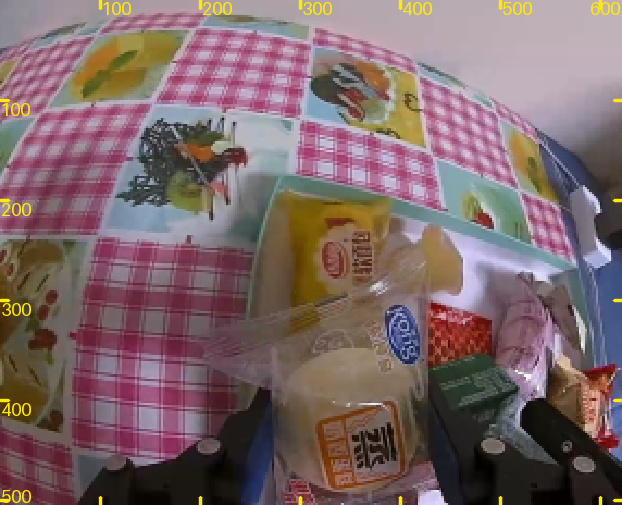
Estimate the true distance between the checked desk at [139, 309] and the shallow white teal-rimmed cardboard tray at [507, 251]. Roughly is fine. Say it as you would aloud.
Twenty-seven centimetres.
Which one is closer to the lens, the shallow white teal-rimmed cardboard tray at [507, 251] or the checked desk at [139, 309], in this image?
The checked desk.
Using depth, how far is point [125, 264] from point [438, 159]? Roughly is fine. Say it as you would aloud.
Twenty-seven centimetres.
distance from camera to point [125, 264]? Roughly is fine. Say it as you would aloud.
Seventeen centimetres.
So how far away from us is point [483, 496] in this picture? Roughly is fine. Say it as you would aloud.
Five centimetres.
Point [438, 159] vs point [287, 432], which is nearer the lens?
Point [287, 432].
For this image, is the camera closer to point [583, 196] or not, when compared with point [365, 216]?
No.
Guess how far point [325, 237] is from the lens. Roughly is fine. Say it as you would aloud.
Sixteen centimetres.
